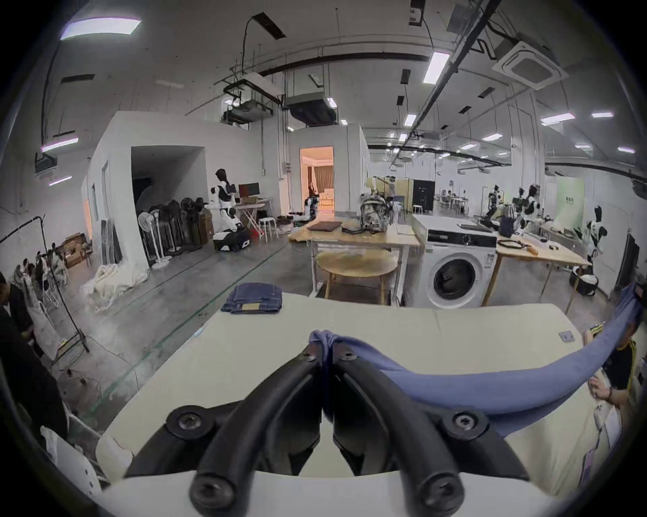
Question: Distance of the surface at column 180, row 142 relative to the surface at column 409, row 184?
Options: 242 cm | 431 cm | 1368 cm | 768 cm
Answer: 768 cm

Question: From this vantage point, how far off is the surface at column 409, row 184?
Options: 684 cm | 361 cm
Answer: 684 cm

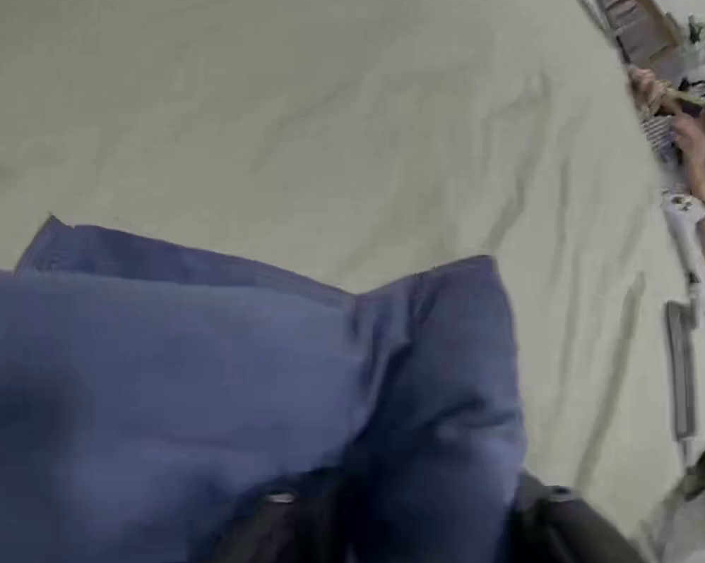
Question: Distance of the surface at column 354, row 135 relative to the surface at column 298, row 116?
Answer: 3 cm.

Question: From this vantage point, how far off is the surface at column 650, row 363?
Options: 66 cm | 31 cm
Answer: 31 cm

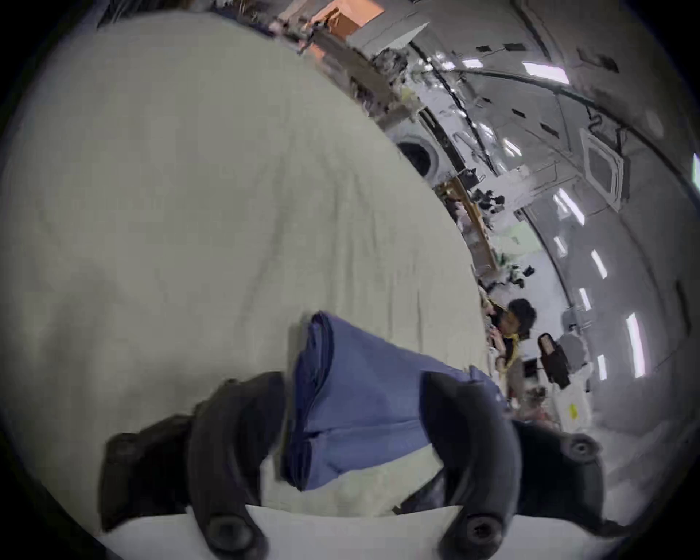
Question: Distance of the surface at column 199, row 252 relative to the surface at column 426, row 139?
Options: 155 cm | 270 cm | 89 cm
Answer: 155 cm

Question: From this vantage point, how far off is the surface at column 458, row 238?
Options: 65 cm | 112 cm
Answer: 112 cm

